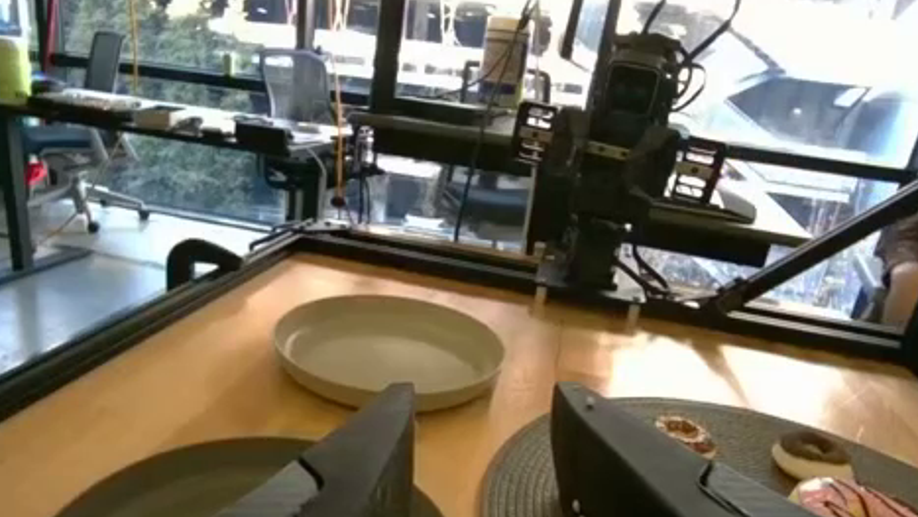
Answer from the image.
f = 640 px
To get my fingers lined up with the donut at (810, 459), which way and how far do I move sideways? Measured left/right from the fingertips, the donut at (810, 459) sits 9.8 in right.
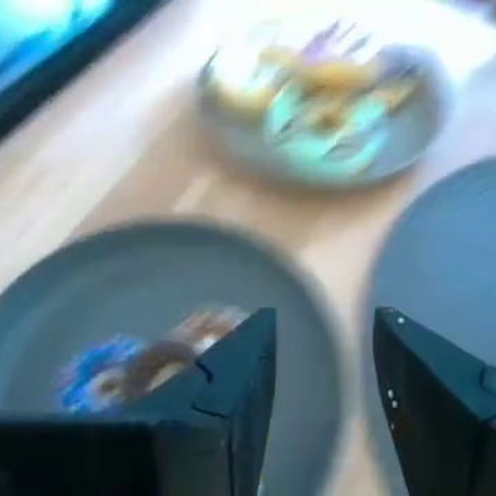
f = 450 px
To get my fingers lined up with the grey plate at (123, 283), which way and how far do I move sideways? Measured left/right from the fingertips, the grey plate at (123, 283) sits 4.1 in left.
